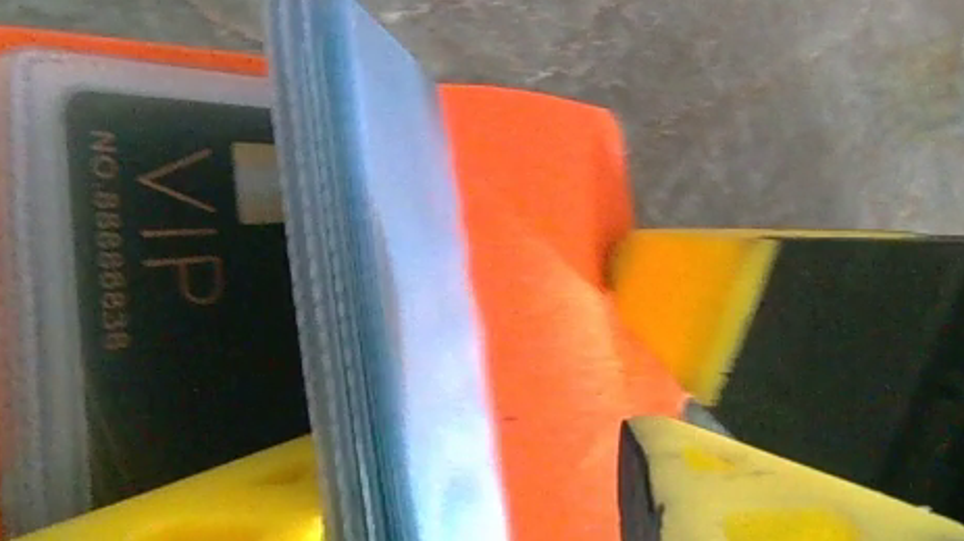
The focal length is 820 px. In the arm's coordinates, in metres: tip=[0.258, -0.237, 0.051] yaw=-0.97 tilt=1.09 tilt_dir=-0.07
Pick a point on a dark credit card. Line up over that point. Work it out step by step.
Dark credit card: at (190, 333)
Where the gripper would land: (289, 457)
Offset right in the image ≈ -0.024 m
Offset up in the image ≈ 0.016 m
Image right, in the arm's axes = (cos(yaw), sin(yaw)) = (cos(-0.97), sin(-0.97)) = (0.565, -0.825)
Image up, in the arm's axes = (-sin(yaw), cos(yaw)) = (0.825, 0.565)
Move = offset right · image right + offset up · image up = -0.024 · (0.565, -0.825) + 0.016 · (0.825, 0.565) = (0.000, 0.029) m
Target = tip + move = (0.258, -0.237) + (0.000, 0.029) = (0.258, -0.208) m
Length of the move = √(0.000² + 0.029²) = 0.029 m
Lined up before the move (within 0.02 m)? 0.029 ≥ 0.02, so no
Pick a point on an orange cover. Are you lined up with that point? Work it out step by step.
Orange cover: at (540, 169)
Where the gripper would land: (289, 457)
Offset right in the image ≈ 0.049 m
Offset up in the image ≈ 0.054 m
Image right, in the arm's axes = (cos(yaw), sin(yaw)) = (cos(-0.97), sin(-0.97)) = (0.565, -0.825)
Image up, in the arm's axes = (-sin(yaw), cos(yaw)) = (0.825, 0.565)
Move = offset right · image right + offset up · image up = 0.049 · (0.565, -0.825) + 0.054 · (0.825, 0.565) = (0.072, -0.010) m
Target = tip + move = (0.258, -0.237) + (0.072, -0.010) = (0.330, -0.247) m
Length of the move = √(0.072² + (-0.010)²) = 0.073 m
Lined up (within 0.02 m)? 0.073 ≥ 0.02, so no
